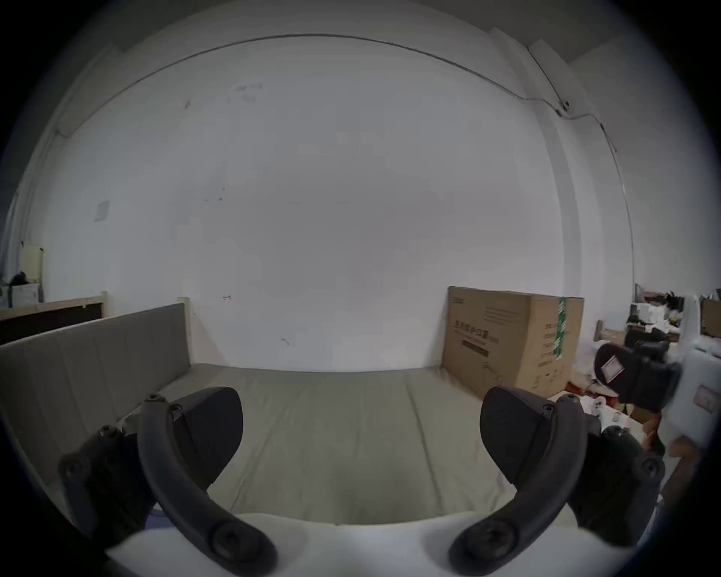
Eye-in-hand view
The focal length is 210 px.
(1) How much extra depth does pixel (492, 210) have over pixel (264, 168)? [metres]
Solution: 0.248
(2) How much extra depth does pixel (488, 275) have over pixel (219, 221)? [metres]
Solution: 0.292
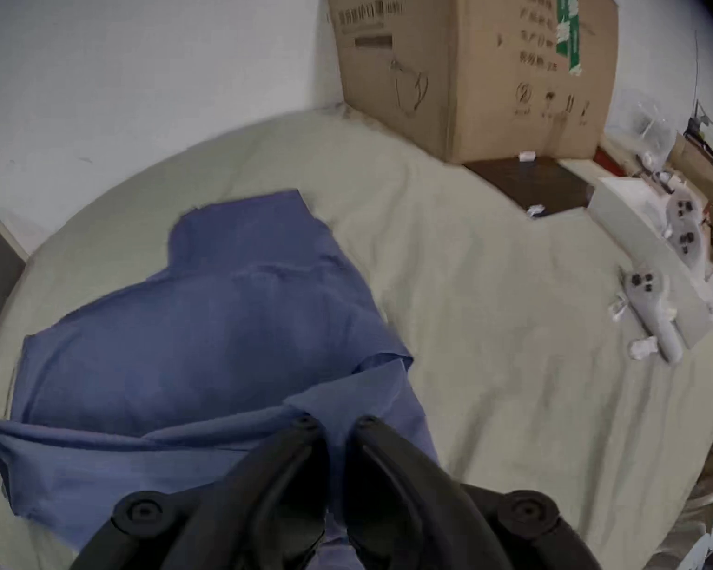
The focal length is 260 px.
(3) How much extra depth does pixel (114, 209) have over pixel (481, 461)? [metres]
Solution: 0.340
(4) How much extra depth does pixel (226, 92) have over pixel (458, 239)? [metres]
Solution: 0.342
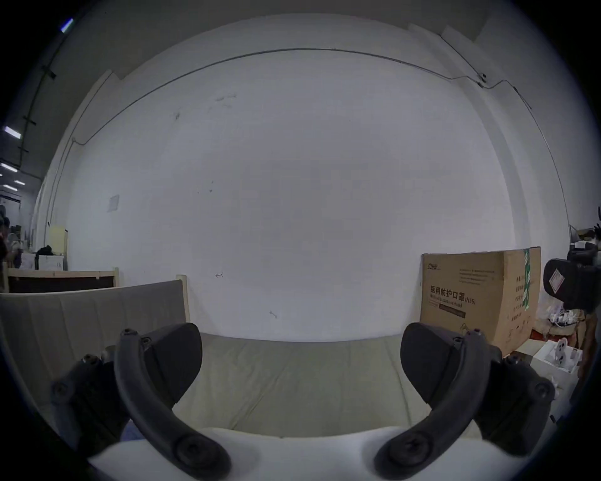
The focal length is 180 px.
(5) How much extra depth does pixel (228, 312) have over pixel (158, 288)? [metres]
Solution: 0.248
